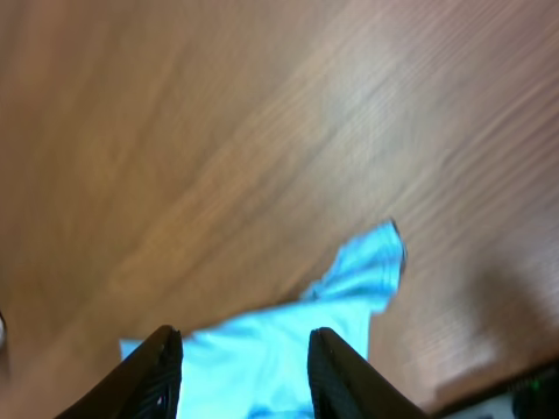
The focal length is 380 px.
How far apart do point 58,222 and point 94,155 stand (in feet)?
0.478

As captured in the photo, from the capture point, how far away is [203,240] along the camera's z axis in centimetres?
47.9

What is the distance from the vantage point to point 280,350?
1.513 ft

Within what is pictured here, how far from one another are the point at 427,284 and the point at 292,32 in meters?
0.290

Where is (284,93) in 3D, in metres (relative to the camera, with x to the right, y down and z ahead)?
(0.005, -0.123, 0.403)

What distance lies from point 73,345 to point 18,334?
16.0 cm

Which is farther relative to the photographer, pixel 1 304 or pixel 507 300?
pixel 1 304

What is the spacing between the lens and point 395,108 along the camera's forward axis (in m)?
0.369

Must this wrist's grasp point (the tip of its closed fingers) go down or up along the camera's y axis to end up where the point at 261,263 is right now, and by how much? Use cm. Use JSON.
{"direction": "down", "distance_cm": 3.1}

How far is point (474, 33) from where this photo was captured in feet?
1.100

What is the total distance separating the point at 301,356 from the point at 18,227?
527 millimetres

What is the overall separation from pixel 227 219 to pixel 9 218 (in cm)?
44.1

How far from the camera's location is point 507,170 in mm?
348

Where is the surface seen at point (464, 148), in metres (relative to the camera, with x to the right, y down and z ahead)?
(0.165, -0.055, 0.356)

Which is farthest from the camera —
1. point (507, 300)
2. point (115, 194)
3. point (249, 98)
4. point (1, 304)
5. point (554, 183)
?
point (1, 304)

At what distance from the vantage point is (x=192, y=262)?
493mm

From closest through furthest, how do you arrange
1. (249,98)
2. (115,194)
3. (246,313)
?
(249,98), (246,313), (115,194)

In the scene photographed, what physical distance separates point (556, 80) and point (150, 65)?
410 mm

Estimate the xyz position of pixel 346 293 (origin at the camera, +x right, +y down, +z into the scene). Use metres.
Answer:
(0.072, 0.092, 0.422)

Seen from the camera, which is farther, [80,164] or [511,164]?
[80,164]

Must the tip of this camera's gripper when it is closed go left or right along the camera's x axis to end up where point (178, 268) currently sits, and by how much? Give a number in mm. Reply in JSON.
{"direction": "left", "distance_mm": 128}

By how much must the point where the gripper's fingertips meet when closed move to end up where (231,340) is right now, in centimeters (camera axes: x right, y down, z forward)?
(-5.3, 13.4, 38.7)

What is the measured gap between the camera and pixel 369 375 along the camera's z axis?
0.069m

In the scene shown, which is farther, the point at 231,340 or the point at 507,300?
the point at 231,340

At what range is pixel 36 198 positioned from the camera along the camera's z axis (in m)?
0.582

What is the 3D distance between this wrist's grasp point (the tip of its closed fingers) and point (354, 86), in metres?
0.333

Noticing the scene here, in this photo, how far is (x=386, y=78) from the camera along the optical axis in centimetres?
36.7
